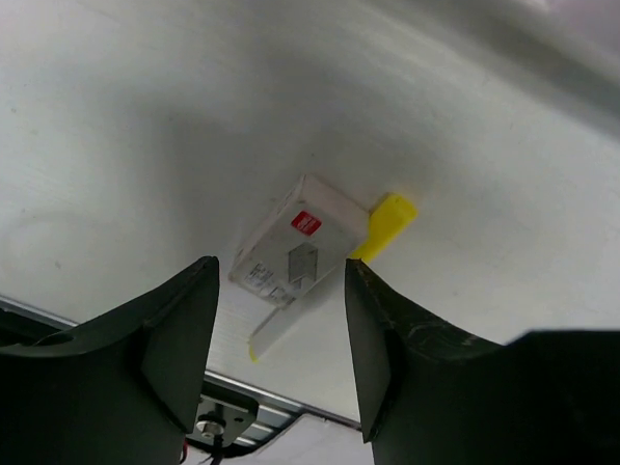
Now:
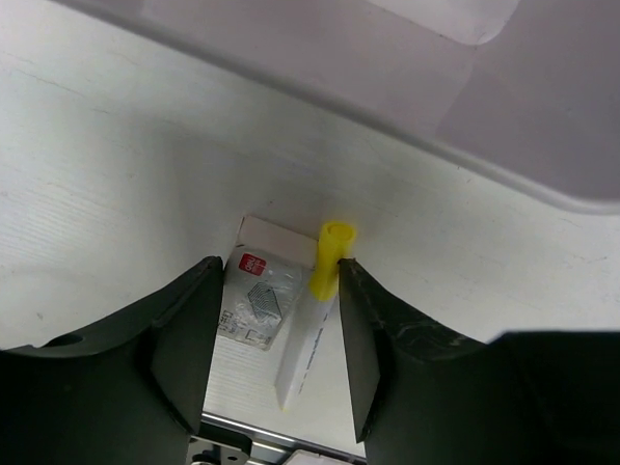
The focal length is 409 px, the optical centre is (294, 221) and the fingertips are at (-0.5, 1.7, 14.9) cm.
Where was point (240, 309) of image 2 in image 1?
[274, 266]
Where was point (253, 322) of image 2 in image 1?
[284, 280]
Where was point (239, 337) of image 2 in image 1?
[262, 294]
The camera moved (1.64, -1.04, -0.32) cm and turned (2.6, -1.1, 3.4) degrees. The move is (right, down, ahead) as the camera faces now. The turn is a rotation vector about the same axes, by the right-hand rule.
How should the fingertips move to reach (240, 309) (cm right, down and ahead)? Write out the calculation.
Same point in image 1: (274, 266)
Lens distortion: small
Without the rotation = (274, 266) rotated by (-2.6, 1.1, -3.4) degrees = (285, 286)
Disparity in x = 285 - 240 = 45 px
Pixels from centre = 285 - 294 = -9 px
Depth = (focal length * move right - pixels from centre * move ahead) / disparity = (409 * 1.64 - (-9) * (-0.32)) / 45 = (670.76 - 2.88) / 45 = 667.88 / 45 = 14.8 cm
Right of the camera = (x - centre x) * depth / focal length = (240 - 294) * 14.8 / 409 = -2.0 cm
Down from the camera = (y - centre y) * depth / focal length = (309 - 221) * 14.8 / 409 = 3.2 cm
From the fingertips = (right, down, depth) - fingertips = (-2.0, 3.2, 14.8) - (-0.5, 1.7, 14.9) = (-1.5, 1.5, -0.1) cm
Between the fingers? yes
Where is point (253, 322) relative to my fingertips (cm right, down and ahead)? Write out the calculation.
Same point in image 1: (284, 280)
Lens distortion: small
Without the rotation = (284, 280) rotated by (-2.6, 1.1, -3.4) degrees = (296, 299)
Disparity in x = 296 - 253 = 43 px
Pixels from centre = 296 - 294 = 2 px
Depth = (focal length * move right - pixels from centre * move ahead) / disparity = (409 * 1.64 - 2 * (-0.32)) / 43 = (670.76 - (-0.64)) / 43 = 671.4 / 43 = 15.6 cm
Right of the camera = (x - centre x) * depth / focal length = (253 - 294) * 15.6 / 409 = -1.6 cm
Down from the camera = (y - centre y) * depth / focal length = (322 - 221) * 15.6 / 409 = 3.9 cm
From the fingertips = (right, down, depth) - fingertips = (-1.6, 3.9, 15.6) - (-0.5, 1.7, 14.9) = (-1.1, 2.2, 0.7) cm
Between the fingers? no
